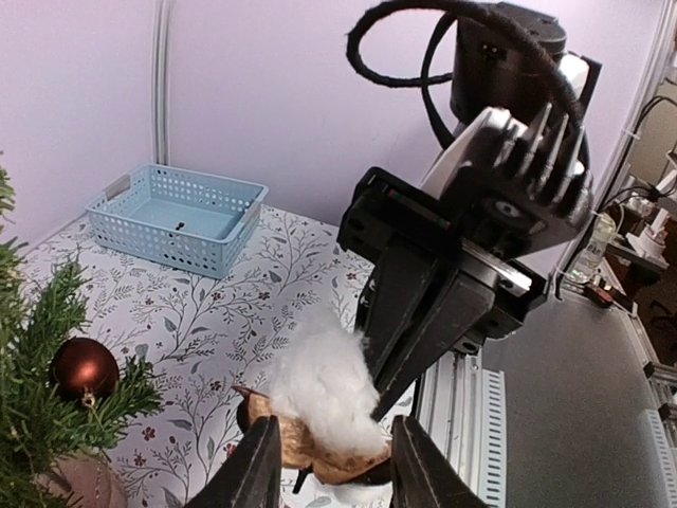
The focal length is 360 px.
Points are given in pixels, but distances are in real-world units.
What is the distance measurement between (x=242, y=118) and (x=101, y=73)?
0.34m

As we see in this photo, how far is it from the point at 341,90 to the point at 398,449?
68.9 cm

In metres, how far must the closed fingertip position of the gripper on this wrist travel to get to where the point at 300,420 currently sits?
0.02

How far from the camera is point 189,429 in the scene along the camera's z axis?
1.154ft

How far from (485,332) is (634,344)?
743 millimetres

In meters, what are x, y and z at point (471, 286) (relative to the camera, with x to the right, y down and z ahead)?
(0.054, 0.015, 0.135)

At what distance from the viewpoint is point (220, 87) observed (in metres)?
0.73

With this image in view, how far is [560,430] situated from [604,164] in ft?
1.62

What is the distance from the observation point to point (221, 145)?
81.2 centimetres

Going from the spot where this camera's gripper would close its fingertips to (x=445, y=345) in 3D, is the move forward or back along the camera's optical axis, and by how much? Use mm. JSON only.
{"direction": "forward", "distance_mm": 38}

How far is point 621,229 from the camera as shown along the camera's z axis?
0.97 m

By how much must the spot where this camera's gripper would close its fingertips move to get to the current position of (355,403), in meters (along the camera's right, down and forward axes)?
(0.007, 0.000, 0.019)

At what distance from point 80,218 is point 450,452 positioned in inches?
30.61

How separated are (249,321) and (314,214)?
0.38 m

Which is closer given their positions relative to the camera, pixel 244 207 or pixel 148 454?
pixel 148 454

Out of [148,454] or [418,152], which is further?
[418,152]

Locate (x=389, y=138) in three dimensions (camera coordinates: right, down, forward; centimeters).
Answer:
(10.9, -22.2, 69.3)

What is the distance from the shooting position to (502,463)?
0.37 m

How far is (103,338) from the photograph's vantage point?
1.371 feet

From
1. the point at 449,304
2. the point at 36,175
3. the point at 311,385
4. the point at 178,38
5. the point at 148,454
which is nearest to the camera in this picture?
the point at 311,385

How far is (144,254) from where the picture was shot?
558mm

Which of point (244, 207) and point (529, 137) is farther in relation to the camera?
point (244, 207)

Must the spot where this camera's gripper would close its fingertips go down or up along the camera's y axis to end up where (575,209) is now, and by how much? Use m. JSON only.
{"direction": "up", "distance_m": 0.061}

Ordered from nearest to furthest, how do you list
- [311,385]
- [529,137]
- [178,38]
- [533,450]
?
[529,137] < [311,385] < [533,450] < [178,38]

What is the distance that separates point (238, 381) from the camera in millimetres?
420

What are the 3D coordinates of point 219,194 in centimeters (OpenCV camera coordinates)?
(-23.3, -11.1, 69.8)

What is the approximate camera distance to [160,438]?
332mm
